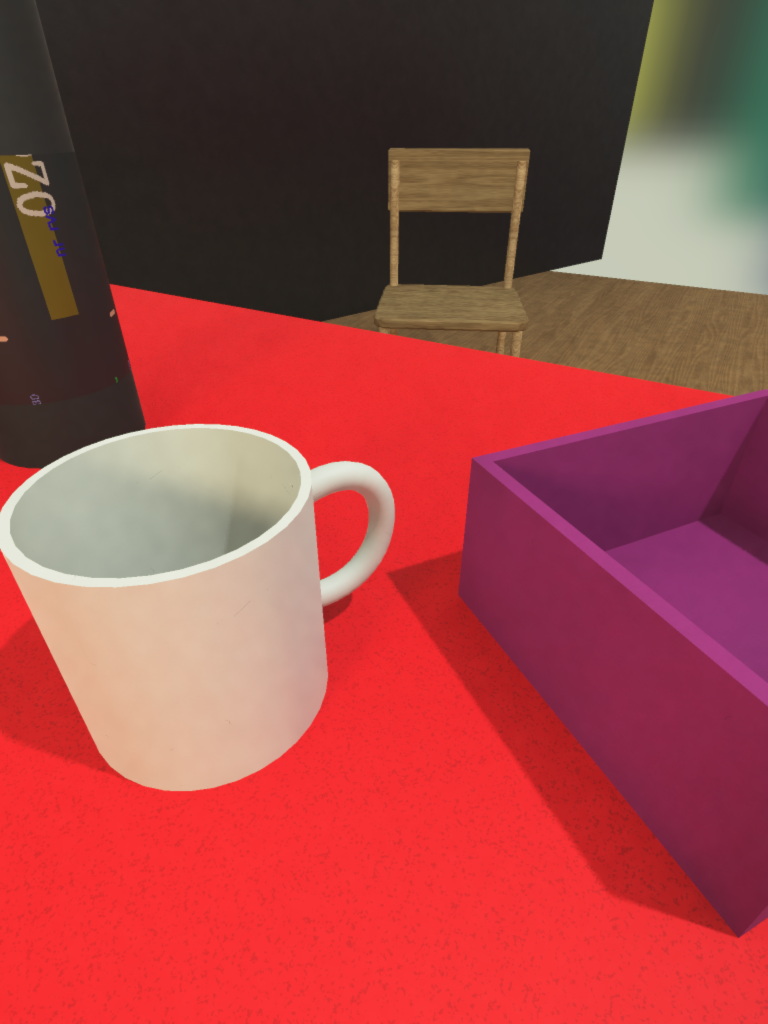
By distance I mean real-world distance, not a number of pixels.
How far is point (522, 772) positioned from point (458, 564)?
3.99 inches

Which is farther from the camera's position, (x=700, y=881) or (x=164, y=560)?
(x=164, y=560)

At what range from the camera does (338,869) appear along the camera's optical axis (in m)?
0.15

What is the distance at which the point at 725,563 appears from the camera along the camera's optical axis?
25.6 centimetres

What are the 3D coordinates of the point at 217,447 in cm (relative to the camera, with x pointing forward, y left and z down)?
(19.4, 5.7, -2.2)

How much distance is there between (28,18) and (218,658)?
0.30m

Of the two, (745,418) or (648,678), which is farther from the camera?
(745,418)

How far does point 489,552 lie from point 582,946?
0.381 feet

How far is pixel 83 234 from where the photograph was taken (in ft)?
0.97

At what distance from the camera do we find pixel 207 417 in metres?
0.39

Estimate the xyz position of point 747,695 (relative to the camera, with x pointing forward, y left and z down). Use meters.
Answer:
(0.122, -0.078, 0.039)

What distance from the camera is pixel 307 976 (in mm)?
134

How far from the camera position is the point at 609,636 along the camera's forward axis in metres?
0.16

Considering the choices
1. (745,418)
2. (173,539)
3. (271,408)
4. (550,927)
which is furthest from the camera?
(271,408)

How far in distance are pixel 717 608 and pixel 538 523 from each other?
0.11 metres

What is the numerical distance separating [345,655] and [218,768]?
62 mm

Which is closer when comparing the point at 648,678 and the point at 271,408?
the point at 648,678

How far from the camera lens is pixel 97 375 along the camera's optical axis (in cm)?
32.3

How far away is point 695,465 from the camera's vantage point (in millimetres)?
257

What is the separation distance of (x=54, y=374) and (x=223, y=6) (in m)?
2.76

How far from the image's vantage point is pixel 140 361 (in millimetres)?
482

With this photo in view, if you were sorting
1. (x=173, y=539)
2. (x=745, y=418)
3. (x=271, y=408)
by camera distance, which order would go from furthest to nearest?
1. (x=271, y=408)
2. (x=745, y=418)
3. (x=173, y=539)

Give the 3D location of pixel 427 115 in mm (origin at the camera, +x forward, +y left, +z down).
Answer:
(3021, -232, -2116)
